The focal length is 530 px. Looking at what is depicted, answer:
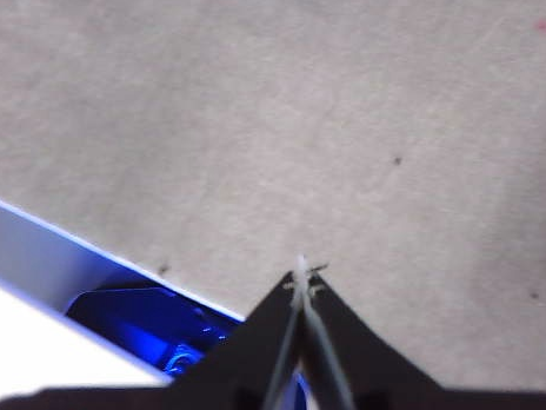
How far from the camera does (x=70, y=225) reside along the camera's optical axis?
0.358 metres

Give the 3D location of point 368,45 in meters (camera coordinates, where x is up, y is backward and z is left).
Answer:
(0.109, -0.354, -0.065)

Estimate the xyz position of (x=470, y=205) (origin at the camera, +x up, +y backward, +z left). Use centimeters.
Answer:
(0.0, -32.3, -12.2)

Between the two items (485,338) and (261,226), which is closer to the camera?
(485,338)

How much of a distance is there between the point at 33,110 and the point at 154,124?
88 millimetres

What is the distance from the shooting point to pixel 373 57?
1.153 ft

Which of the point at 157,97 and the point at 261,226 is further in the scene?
the point at 157,97

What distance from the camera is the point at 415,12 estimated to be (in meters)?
0.353

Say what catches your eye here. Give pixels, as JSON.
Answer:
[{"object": "pale rail", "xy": [25, 244]}]

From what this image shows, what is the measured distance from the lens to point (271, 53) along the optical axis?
36.3cm

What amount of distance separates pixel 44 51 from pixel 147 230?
0.156 meters

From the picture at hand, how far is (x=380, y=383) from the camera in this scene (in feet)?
0.266

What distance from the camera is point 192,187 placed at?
0.352 m

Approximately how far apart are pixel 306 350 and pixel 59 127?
31.4 centimetres

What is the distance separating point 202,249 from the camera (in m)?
0.342

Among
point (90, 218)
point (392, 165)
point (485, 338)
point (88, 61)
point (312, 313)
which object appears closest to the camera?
point (312, 313)

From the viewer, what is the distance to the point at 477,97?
33.5 centimetres

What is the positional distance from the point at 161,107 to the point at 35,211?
0.107 metres
